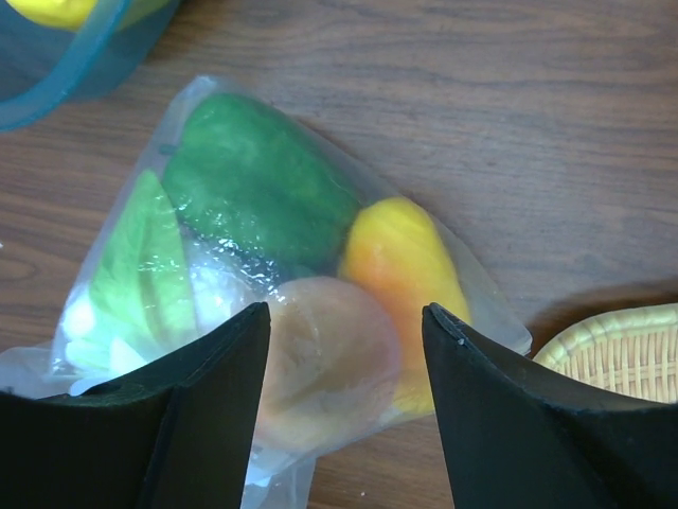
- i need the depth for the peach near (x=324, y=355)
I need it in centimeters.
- It's roughly 17.5 cm from the lens.
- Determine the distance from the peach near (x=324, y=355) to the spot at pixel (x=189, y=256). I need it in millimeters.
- I get 72 mm.
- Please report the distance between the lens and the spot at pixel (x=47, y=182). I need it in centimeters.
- About 27.9 cm from the camera.
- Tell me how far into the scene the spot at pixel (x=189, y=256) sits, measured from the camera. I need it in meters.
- Maybe 0.179 m.
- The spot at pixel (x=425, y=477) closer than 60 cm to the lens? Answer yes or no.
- yes
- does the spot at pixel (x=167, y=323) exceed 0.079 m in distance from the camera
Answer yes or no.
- yes
